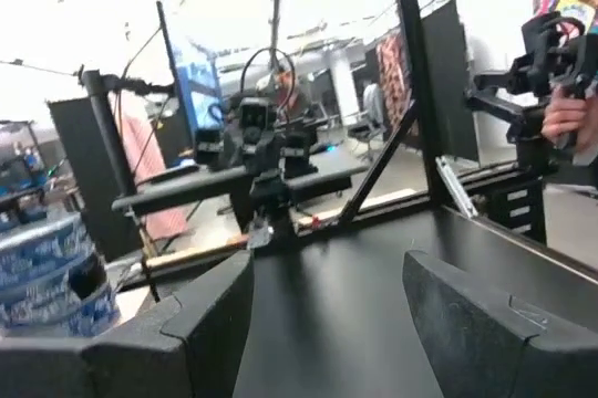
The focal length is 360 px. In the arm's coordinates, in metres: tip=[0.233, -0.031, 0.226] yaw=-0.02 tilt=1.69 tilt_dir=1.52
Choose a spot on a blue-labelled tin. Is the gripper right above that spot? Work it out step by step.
Blue-labelled tin: at (22, 254)
Going straight down, the gripper lands: below the image
Error right in the image ≈ -0.213 m
Error up in the image ≈ 0.134 m
Image right, in the arm's axes = (cos(yaw), sin(yaw)) = (cos(-0.02), sin(-0.02)) = (1.000, -0.020)
Image up, in the arm's axes = (-sin(yaw), cos(yaw)) = (0.020, 1.000)
Move = error right × image right + error up × image up = -0.213 × (1.000, -0.020) + 0.134 × (0.020, 1.000) = (-0.210, 0.138) m
New position = tip + move = (0.233, -0.031) + (-0.210, 0.138) = (0.023, 0.107) m
Length of the move = √((-0.210)² + 0.138²) = 0.251 m
Lined up (within 0.02 m)? 0.251 ≥ 0.02, so no
